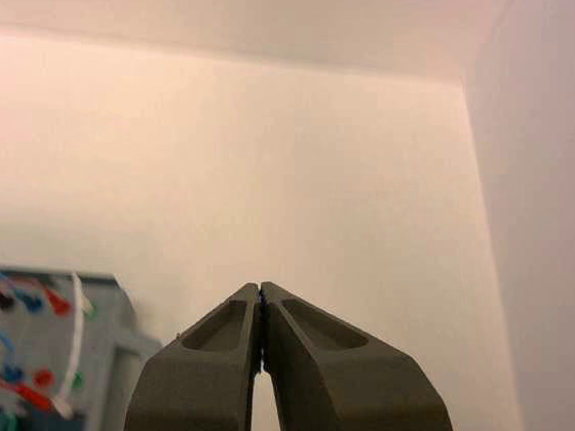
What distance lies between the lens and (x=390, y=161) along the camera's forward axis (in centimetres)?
57.1

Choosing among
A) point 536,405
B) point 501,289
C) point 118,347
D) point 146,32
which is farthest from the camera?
point 146,32

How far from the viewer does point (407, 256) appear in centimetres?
50.8

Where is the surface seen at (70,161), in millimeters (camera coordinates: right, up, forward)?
(-261, 65, 499)

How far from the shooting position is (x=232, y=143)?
54.9 cm

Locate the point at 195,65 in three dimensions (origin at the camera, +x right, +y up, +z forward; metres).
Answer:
(-0.129, 0.211, 0.605)

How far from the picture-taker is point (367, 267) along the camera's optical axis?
493mm

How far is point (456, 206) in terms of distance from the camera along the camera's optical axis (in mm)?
552

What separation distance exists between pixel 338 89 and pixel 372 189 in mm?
165

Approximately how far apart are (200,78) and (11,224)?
1.010 feet

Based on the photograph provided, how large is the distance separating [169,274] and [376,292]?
0.220 metres

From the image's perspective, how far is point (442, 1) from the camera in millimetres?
563

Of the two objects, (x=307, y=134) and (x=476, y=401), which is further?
(x=307, y=134)

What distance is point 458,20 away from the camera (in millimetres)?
583

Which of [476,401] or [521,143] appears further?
[521,143]

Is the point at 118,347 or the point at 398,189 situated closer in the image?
the point at 118,347

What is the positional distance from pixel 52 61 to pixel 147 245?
0.321 meters

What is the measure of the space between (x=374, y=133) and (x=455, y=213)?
0.468 ft

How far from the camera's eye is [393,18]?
1.906ft

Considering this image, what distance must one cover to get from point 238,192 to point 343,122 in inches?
7.07

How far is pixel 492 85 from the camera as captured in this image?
58.6cm

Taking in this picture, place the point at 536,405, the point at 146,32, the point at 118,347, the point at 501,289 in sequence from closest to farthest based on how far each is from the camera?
the point at 118,347, the point at 536,405, the point at 501,289, the point at 146,32

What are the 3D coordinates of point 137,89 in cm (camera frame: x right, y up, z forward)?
(-20.2, 16.9, 56.9)
